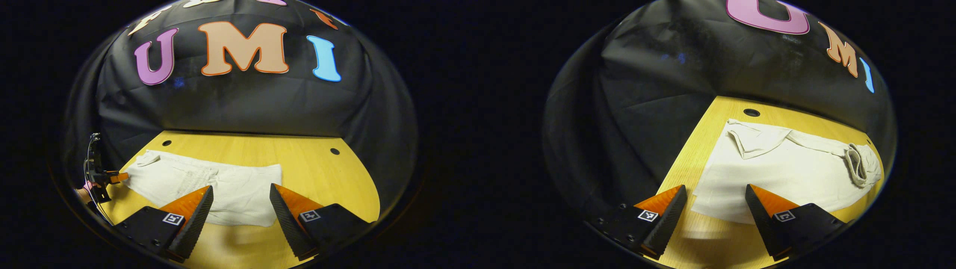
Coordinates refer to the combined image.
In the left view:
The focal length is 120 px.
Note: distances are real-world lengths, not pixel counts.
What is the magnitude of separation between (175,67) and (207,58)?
0.545 feet

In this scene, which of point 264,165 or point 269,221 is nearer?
point 269,221

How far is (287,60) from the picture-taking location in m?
0.389

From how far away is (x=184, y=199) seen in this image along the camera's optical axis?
10.9 cm

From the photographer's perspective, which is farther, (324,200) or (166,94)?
(166,94)

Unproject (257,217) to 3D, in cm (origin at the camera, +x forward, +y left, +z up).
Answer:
(24.8, -4.9, -23.8)

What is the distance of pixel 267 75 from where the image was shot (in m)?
0.444

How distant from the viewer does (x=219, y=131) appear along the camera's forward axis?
71.0 cm

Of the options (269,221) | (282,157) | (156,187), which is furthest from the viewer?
(282,157)

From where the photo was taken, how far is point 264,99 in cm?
51.4

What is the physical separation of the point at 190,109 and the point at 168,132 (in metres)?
0.325

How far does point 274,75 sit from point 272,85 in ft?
0.189

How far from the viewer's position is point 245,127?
0.624 metres

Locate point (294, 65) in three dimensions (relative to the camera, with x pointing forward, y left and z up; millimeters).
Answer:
(401, -246, 363)

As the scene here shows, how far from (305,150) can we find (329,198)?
1.029 feet

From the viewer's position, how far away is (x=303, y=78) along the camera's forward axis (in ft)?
1.420

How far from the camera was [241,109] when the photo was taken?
1.834 feet
